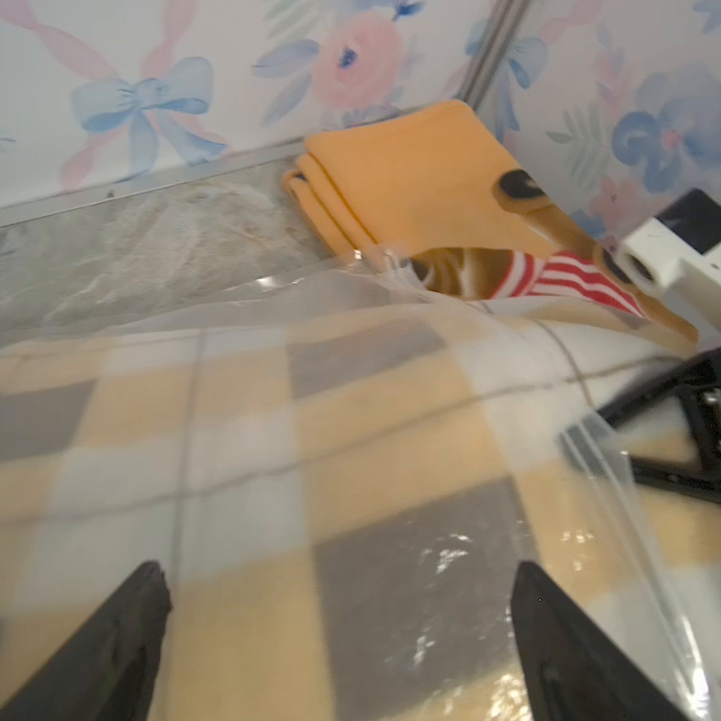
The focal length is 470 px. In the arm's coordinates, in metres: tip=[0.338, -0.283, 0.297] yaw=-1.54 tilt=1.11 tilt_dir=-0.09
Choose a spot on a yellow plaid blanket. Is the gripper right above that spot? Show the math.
Yellow plaid blanket: pixel (334, 468)
Spot straight below the gripper: (284, 623)
Gap right in the picture ~ 0.021 m
Gap up in the picture ~ 0.057 m
Picture right, in the arm's axes = (cos(yaw), sin(yaw)) = (cos(-1.54), sin(-1.54)) = (0.031, -1.000)
Picture up, in the arm's axes = (-sin(yaw), cos(yaw)) = (1.000, 0.031)
Move = gap right * picture right + gap up * picture up = 0.021 * (0.031, -1.000) + 0.057 * (1.000, 0.031) = (0.058, -0.019) m
Target = tip + move = (0.338, -0.283) + (0.058, -0.019) = (0.396, -0.302) m
Distance to move = sqrt(0.058**2 + (-0.019)**2) = 0.061 m
Lined up (within 0.02 m)? 0.061 >= 0.02, so no
